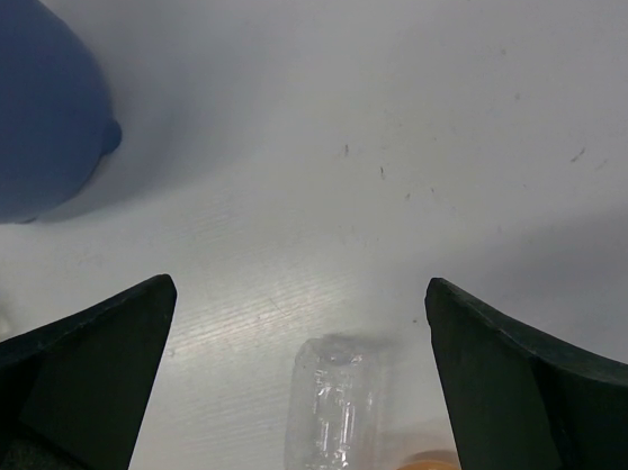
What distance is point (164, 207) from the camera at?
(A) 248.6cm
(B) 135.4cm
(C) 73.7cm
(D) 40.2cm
(D) 40.2cm

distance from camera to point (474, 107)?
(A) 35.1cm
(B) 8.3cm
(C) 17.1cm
(A) 35.1cm

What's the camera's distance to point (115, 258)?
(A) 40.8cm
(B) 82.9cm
(A) 40.8cm

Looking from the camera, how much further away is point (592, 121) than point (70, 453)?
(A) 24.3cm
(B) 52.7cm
(A) 24.3cm

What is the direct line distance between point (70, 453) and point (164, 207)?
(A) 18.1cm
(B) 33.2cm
(B) 33.2cm

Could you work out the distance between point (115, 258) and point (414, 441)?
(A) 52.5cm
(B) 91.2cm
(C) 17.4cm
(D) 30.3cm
(D) 30.3cm

